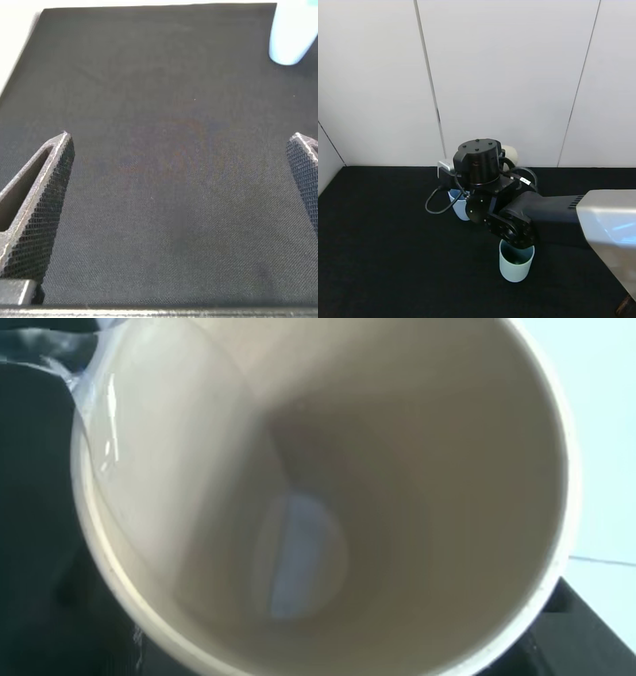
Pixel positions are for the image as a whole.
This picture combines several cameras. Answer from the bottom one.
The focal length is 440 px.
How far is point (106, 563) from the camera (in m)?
0.06
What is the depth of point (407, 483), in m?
0.11
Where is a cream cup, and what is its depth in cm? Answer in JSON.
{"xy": [374, 447], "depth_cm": 11.9}
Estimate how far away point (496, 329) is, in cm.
7.7
